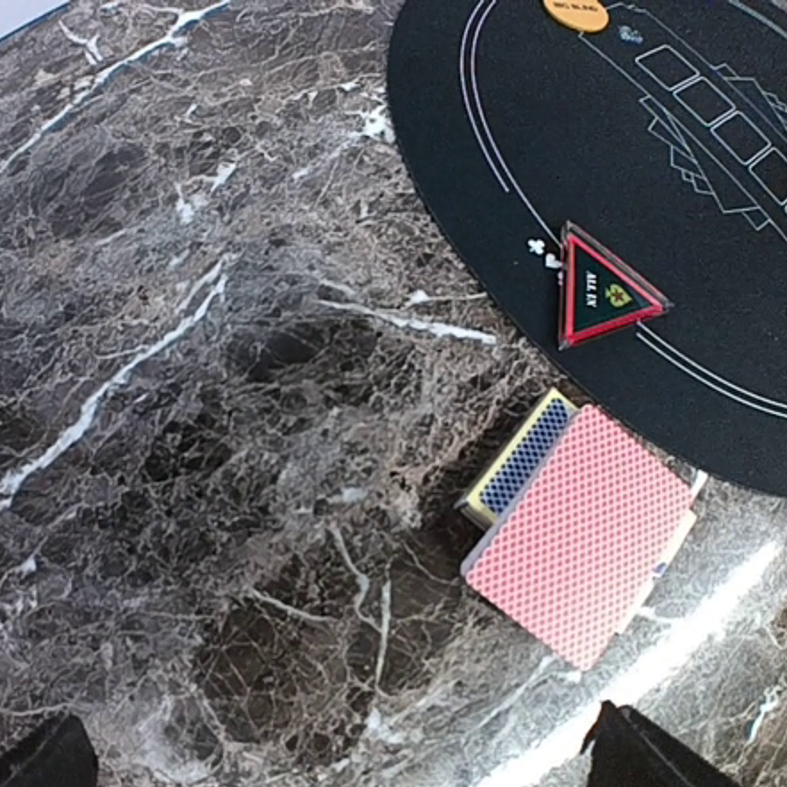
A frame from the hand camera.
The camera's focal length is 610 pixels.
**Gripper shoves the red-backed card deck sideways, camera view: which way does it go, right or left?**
Right

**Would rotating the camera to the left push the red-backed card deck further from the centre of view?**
Yes

